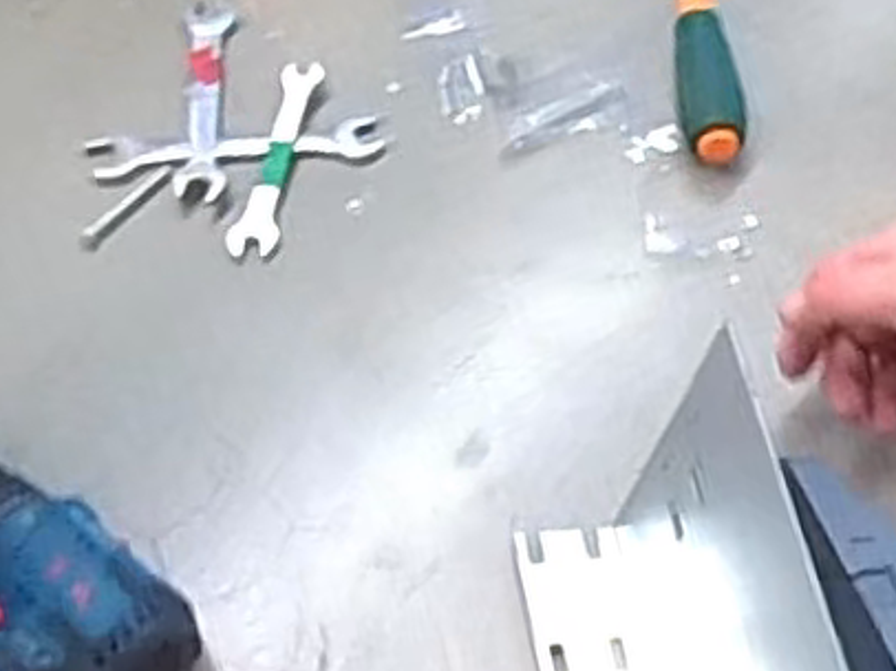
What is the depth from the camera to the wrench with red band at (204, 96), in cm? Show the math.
Edges: (210, 8), (198, 205)
Physical size across the line of sight ~ 10.2 cm
Size in pixels = sqrt((210 - 198)**2 + (205 - 8)**2) = 197 px
Focal length ~ 1400 px
Distance = focal length * physical size / size in pixels = 1400 * 10.2 / 197 = 72.5 cm
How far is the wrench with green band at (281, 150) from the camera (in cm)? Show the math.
Edges: (312, 64), (244, 260)
Physical size across the line of sight ~ 10.4 cm
Size in pixels = sqrt((312 - 244)**2 + (260 - 64)**2) = 207 px
Distance = focal length * physical size / size in pixels = 1400 * 10.4 / 207 = 70.3 cm
